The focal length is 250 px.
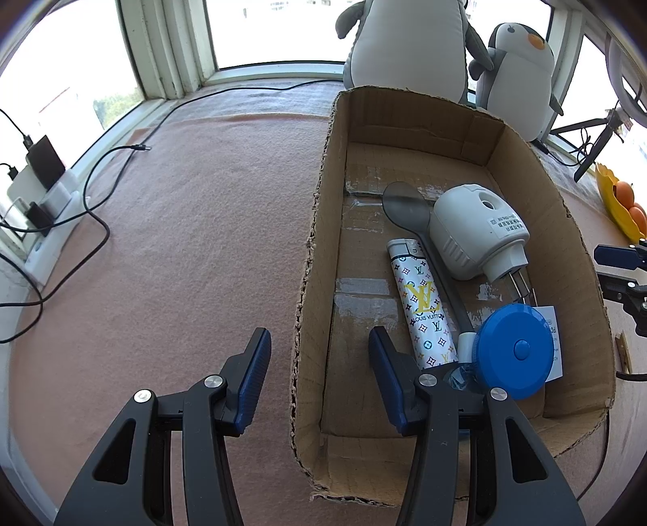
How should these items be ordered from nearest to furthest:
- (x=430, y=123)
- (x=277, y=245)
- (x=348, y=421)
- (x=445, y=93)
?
(x=348, y=421), (x=277, y=245), (x=430, y=123), (x=445, y=93)

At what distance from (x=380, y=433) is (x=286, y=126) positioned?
11.65 inches

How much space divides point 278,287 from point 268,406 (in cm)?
7.0

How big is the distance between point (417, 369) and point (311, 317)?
1.78 inches

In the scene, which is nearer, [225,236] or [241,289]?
[241,289]

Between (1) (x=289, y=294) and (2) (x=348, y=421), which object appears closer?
(2) (x=348, y=421)

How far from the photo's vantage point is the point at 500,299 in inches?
5.41

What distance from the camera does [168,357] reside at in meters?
0.128

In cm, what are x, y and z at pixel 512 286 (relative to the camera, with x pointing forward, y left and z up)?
(14.2, -14.1, -1.2)

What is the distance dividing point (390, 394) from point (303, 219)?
133 mm

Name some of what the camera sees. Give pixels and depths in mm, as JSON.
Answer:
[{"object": "cardboard box", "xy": [319, 226], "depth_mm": 102}, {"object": "grey spoon", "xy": [404, 204], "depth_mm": 175}, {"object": "patterned white lighter", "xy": [420, 299], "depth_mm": 126}, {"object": "blue round tape measure", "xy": [514, 350], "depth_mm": 88}]

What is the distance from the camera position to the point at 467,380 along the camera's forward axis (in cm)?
9.9

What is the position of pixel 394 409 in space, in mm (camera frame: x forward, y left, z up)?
(73, -26, -47)

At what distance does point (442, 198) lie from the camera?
5.33 inches

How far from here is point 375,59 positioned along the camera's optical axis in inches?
8.76

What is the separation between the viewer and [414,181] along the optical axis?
190mm

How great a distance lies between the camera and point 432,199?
0.590 feet

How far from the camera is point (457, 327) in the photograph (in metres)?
0.128
